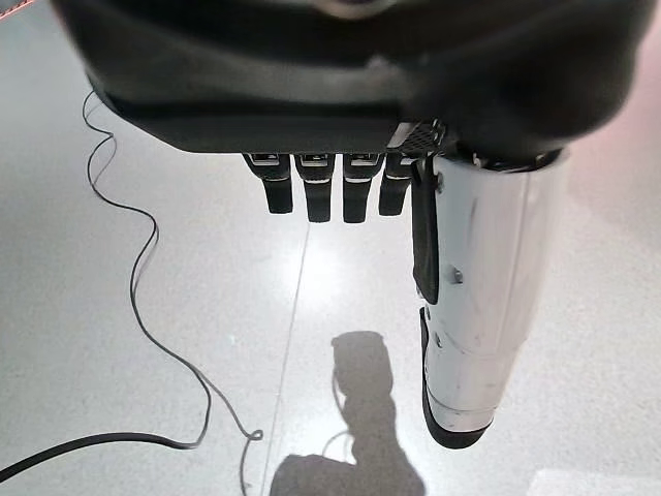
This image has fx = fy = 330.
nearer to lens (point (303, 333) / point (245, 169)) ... point (303, 333)
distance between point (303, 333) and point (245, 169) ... 0.407 m
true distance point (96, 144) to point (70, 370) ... 0.568 m
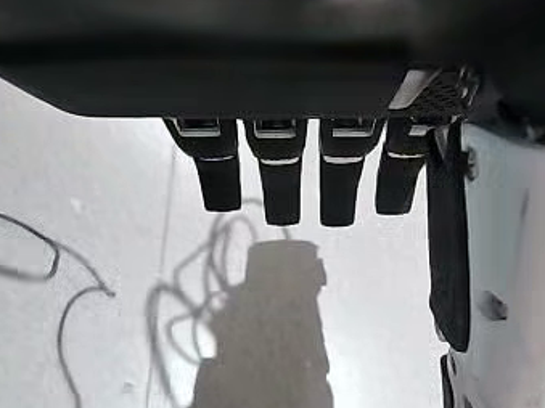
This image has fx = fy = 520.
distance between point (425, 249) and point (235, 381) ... 0.248 m
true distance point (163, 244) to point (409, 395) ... 0.303 m
